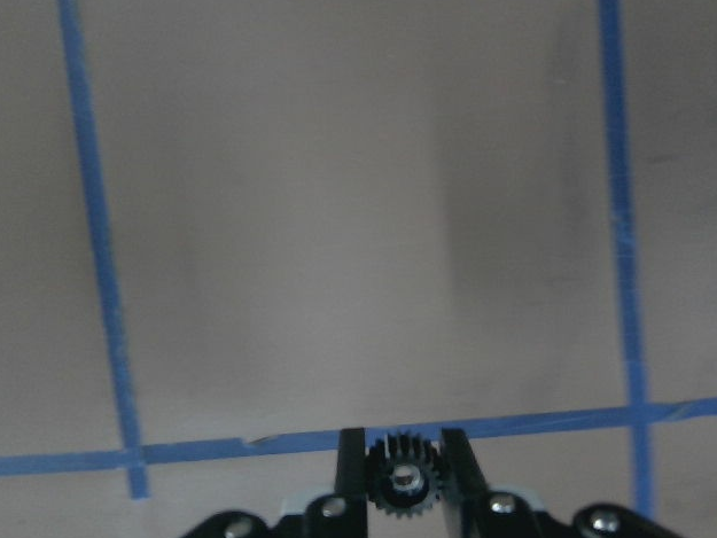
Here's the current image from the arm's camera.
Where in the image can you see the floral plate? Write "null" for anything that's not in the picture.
null
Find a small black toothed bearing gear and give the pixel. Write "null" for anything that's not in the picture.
(x=403, y=488)
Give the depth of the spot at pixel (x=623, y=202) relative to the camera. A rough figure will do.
Looks like 25 centimeters.
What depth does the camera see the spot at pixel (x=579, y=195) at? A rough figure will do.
Estimated at 25 centimeters.
